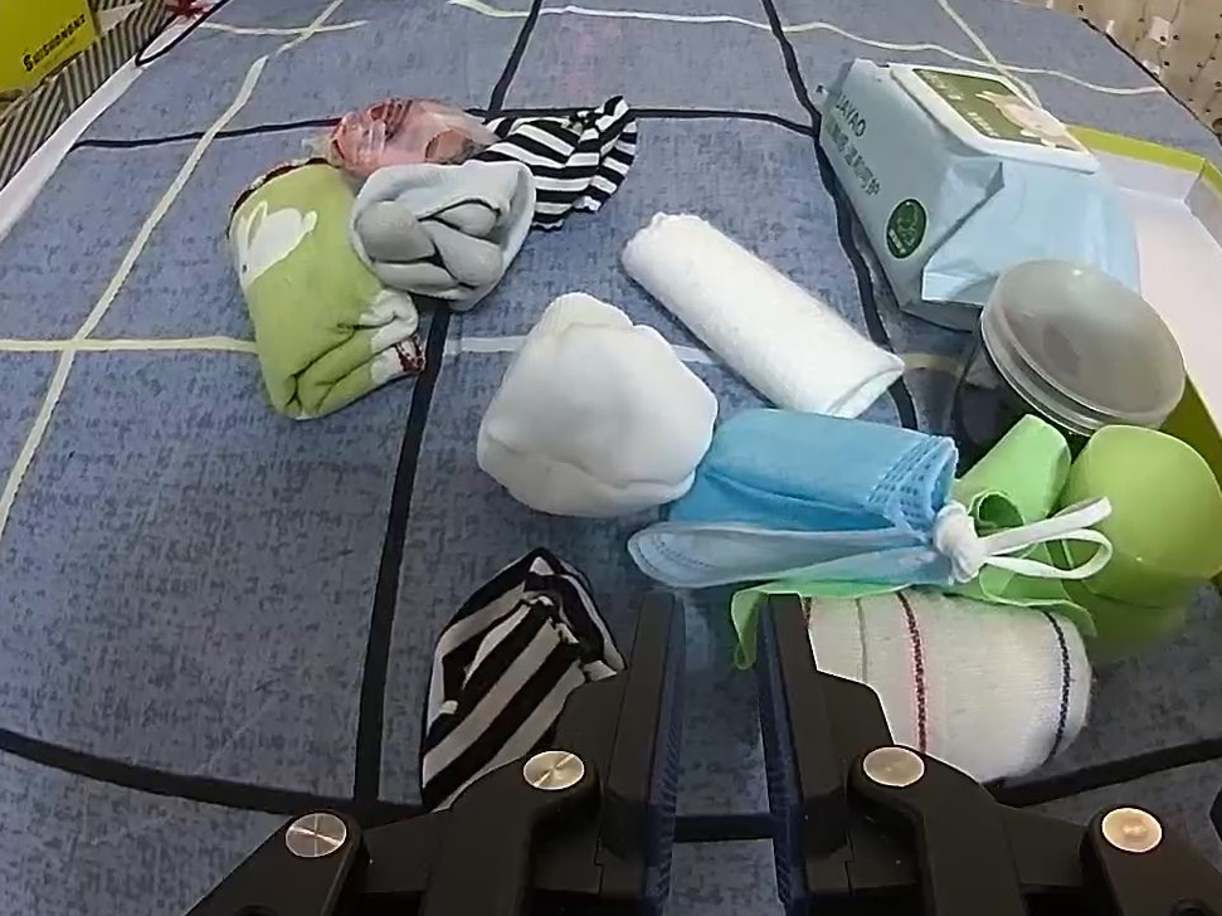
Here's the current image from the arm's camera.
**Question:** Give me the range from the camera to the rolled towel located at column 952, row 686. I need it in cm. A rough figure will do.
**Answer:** 16

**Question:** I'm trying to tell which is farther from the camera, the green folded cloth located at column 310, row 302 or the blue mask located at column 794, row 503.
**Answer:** green folded cloth

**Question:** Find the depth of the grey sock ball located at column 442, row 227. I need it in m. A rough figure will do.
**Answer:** 0.22

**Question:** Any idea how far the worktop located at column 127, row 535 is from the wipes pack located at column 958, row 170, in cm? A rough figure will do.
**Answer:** 31

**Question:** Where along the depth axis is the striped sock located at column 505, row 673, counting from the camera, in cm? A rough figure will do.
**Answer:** 16

